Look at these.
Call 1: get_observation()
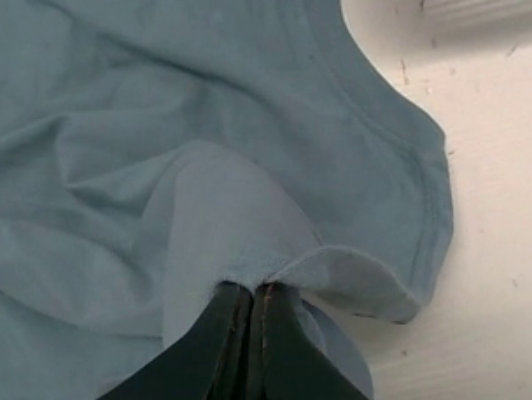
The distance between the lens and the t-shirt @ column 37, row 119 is 42 cm.
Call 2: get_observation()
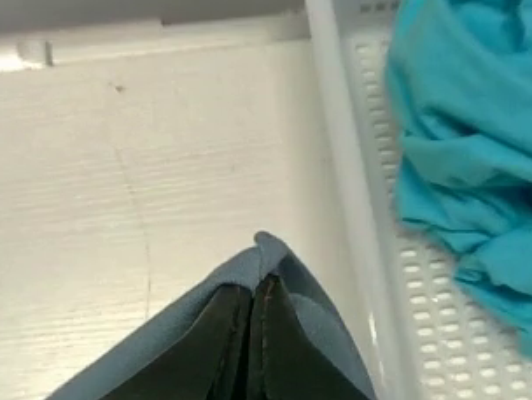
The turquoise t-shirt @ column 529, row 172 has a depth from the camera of 34 cm.
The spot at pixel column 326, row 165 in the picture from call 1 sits 40 cm from the camera.
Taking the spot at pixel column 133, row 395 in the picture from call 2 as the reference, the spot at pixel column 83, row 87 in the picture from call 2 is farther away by 36 cm.
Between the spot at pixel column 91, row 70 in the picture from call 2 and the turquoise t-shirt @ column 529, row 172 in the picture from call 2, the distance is 28 cm.
